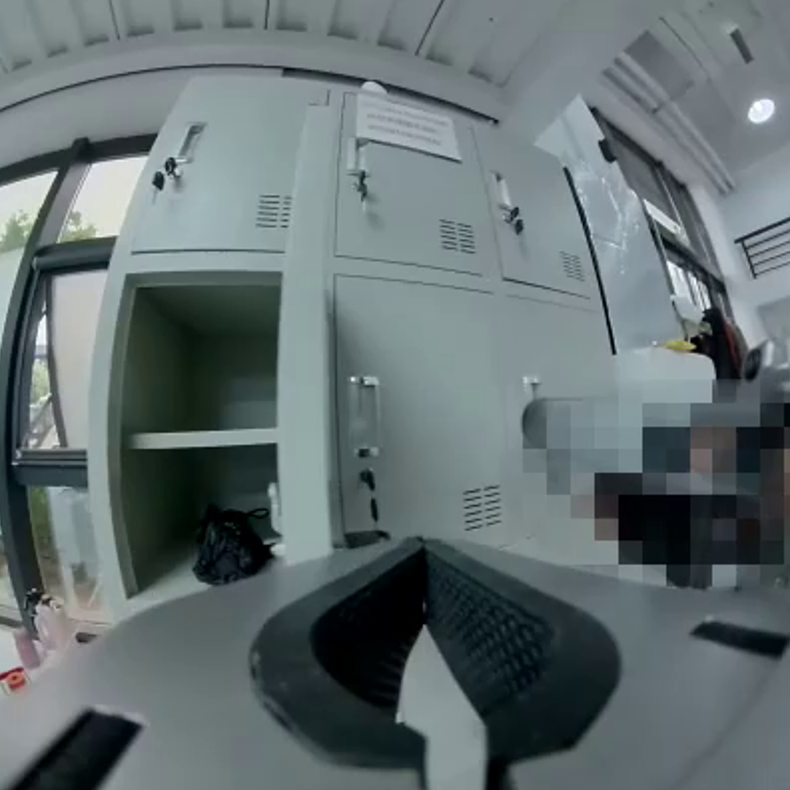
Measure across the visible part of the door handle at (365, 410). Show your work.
Physical size ≈ 10.8 cm
Endpoints: (365, 376), (365, 457)
Size in pixels = 457 - 376 = 81 px
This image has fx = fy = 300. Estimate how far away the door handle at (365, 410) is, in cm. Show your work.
Depth = focal length × physical size / size in pixels = 300 × 10.8 / 81 = 40.0 cm
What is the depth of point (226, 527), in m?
0.338
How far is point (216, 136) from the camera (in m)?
0.354
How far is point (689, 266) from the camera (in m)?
2.829
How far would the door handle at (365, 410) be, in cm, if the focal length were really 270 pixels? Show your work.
Depth = focal length × physical size / size in pixels = 270 × 10.8 / 81 = 36.0 cm
